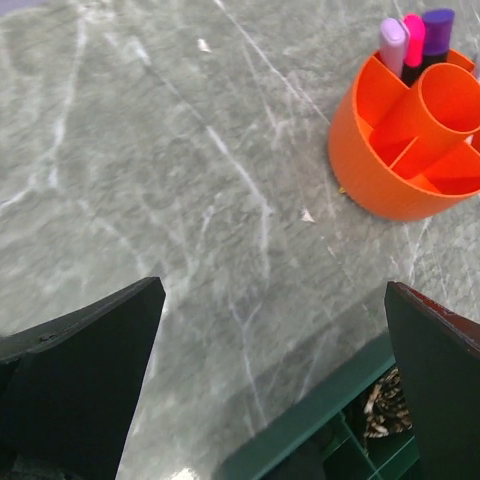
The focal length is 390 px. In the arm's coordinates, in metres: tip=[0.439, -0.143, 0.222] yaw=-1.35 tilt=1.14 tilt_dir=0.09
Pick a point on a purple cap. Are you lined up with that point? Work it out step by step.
Purple cap: pixel (437, 20)
Spot straight below the gripper: (221, 316)
Error right in the picture ≈ 0.148 m
Error up in the picture ≈ 0.229 m
Picture right, in the arm's axes = (cos(yaw), sin(yaw)) = (cos(-1.35), sin(-1.35)) = (0.219, -0.976)
Picture up, in the arm's axes = (-sin(yaw), cos(yaw)) = (0.976, 0.219)
Move = error right × picture right + error up × picture up = 0.148 × (0.219, -0.976) + 0.229 × (0.976, 0.219) = (0.256, -0.094) m
Goal = tip + move = (0.439, -0.143) + (0.256, -0.094) = (0.695, -0.237) m
Distance to move = √(0.256² + (-0.094)²) = 0.273 m
Lined up (within 0.02 m)? 0.273 ≥ 0.02, so no
